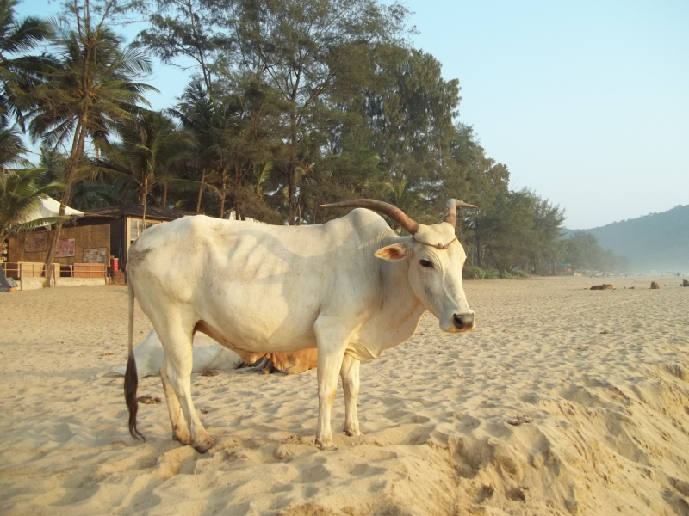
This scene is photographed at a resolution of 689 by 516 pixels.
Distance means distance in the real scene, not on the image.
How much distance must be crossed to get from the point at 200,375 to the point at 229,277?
353cm

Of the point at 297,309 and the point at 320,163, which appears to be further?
the point at 320,163

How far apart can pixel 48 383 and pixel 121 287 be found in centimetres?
1679

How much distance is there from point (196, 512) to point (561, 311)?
1313 centimetres

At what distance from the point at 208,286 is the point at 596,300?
17255 mm

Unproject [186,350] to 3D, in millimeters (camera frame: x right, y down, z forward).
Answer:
(-1229, 720, 4117)

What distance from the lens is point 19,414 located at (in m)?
5.24

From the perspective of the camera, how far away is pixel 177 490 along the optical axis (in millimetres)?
3262

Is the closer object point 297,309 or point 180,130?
point 297,309

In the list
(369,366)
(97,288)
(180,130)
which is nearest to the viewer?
(369,366)

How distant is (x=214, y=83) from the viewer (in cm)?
2470

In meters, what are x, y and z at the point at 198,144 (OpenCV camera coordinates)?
(-6.98, -5.45, 25.31)

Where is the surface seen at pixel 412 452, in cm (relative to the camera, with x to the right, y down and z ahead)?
(50, 142, 386)

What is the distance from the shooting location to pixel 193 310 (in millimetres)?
4109

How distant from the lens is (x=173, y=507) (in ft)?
9.93

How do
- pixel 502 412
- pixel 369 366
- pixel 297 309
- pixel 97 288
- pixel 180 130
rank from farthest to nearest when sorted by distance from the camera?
pixel 180 130, pixel 97 288, pixel 369 366, pixel 502 412, pixel 297 309

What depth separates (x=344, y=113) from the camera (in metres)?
24.4

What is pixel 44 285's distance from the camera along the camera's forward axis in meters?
21.5

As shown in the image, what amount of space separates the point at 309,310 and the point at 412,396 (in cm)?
214

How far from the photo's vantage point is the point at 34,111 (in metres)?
23.0

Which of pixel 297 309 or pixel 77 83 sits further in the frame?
pixel 77 83

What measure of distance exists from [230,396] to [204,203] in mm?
25763

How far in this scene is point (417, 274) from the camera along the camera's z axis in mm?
3934
